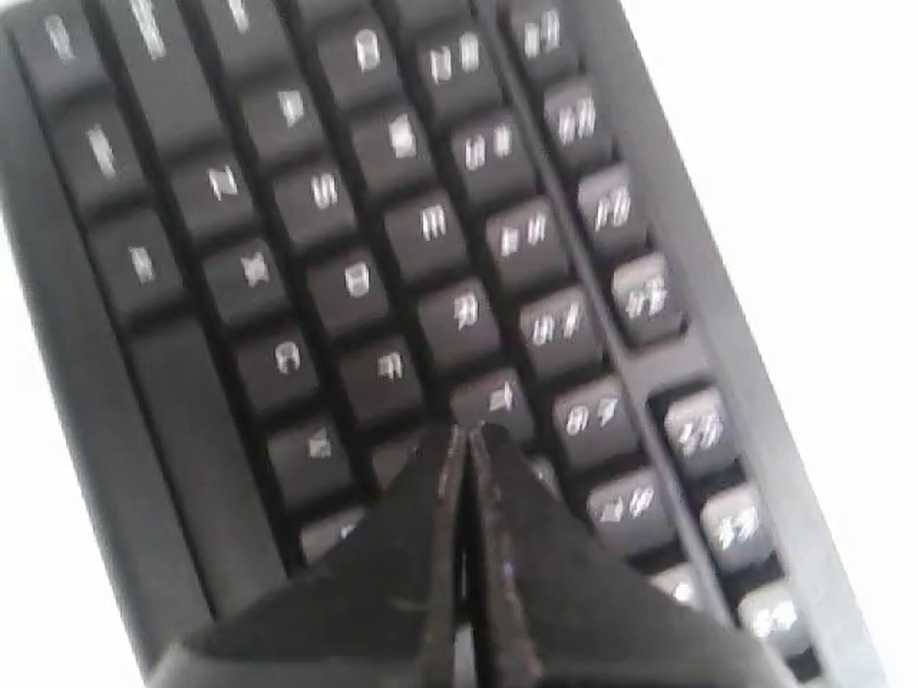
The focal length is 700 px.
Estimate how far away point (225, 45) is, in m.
0.15
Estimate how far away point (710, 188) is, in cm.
17.5
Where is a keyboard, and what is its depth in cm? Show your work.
Location: (317, 228)
Edges: (42, 344), (753, 344)
Size in the image = 753 − 42 = 711 px
True size ≈ 15.3 cm
Depth = focal length × true size ÷ size in the image = 700 × 15.3 ÷ 711 = 15.1 cm
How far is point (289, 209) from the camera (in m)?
0.15
